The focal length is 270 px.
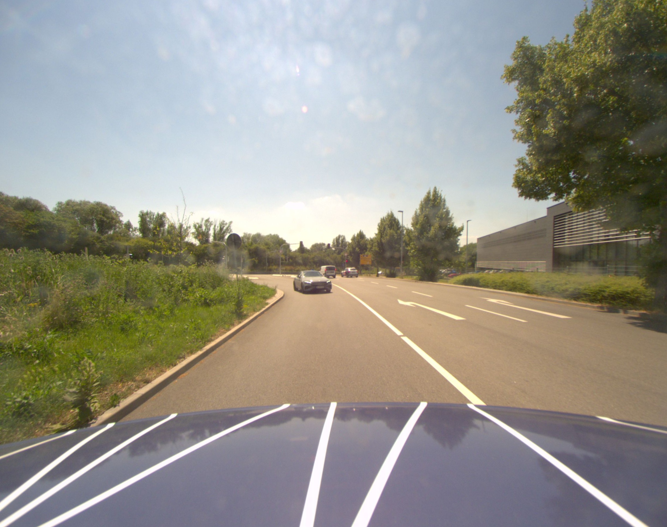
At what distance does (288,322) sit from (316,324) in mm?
1025

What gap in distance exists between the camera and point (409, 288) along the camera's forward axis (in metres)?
19.5

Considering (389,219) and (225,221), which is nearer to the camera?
(389,219)

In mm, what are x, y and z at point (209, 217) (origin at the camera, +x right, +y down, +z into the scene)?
(-35434, -12953, 76433)

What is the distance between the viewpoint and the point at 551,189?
10.5 meters

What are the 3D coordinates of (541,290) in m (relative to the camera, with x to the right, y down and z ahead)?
(12.51, 1.65, 15.93)

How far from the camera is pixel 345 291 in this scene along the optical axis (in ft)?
60.3

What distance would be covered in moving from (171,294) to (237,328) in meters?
3.64

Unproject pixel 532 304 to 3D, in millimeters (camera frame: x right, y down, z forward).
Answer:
(7942, 1630, 10560)

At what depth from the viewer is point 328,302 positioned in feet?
40.4

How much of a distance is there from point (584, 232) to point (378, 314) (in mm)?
40747

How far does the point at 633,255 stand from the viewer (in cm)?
791

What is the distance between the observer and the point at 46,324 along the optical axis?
16.4 feet

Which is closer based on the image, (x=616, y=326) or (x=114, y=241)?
(x=616, y=326)

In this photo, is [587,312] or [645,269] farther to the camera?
[587,312]

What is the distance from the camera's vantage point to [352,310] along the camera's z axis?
10097mm

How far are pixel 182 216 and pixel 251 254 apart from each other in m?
63.7

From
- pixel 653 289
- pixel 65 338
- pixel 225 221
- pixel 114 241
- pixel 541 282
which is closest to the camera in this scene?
pixel 65 338

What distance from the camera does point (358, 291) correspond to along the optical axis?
59.0 ft

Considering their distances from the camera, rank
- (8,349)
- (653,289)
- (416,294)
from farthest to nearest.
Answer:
1. (416,294)
2. (653,289)
3. (8,349)

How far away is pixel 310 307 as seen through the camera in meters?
11.3

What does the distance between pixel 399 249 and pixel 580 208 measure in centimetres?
2749

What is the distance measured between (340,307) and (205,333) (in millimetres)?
6236
